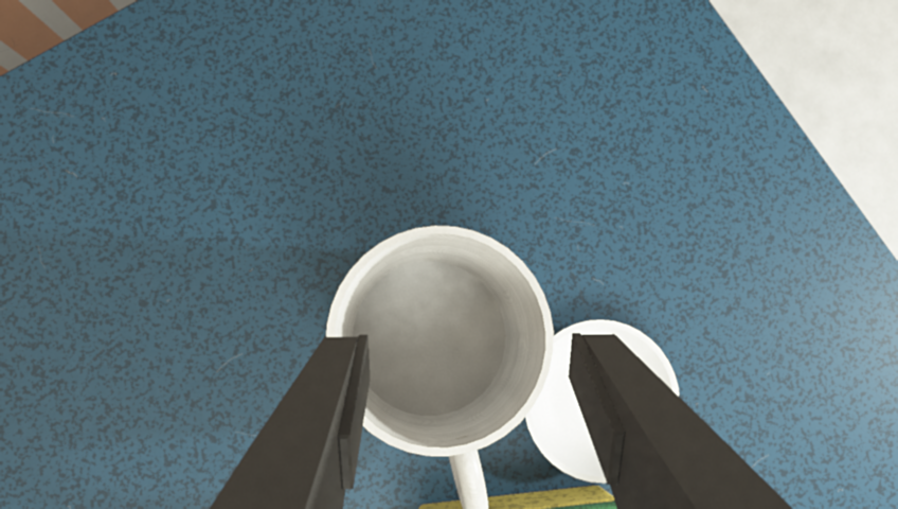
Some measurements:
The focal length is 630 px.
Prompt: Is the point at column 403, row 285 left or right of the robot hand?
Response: Pretty sure it's left.

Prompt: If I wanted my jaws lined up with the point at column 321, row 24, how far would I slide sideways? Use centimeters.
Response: Best guess: 7.1 centimeters to the left.

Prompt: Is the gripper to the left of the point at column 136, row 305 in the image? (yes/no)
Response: no

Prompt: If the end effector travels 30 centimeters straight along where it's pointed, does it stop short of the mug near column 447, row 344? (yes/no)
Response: no

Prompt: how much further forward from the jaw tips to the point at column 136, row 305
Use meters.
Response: The point at column 136, row 305 is 0.180 meters ahead.

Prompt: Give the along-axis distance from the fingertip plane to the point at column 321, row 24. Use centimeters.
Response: 26.2 centimeters or so.

